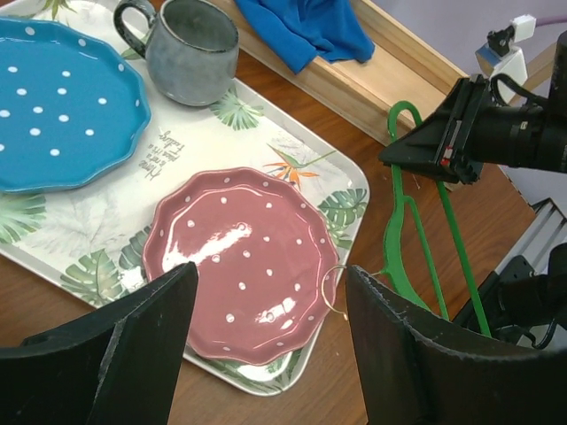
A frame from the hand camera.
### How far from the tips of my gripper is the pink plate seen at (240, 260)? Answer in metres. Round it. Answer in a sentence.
The gap is 0.20 meters.

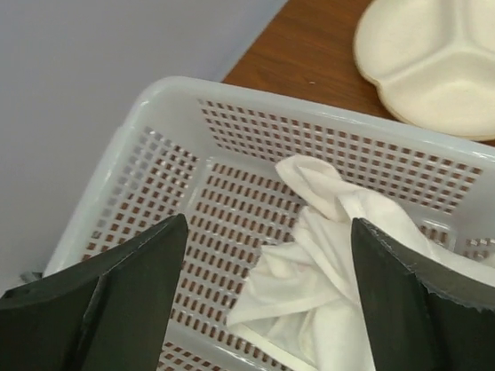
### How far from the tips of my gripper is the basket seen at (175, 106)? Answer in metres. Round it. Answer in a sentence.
The gap is 0.22 meters.

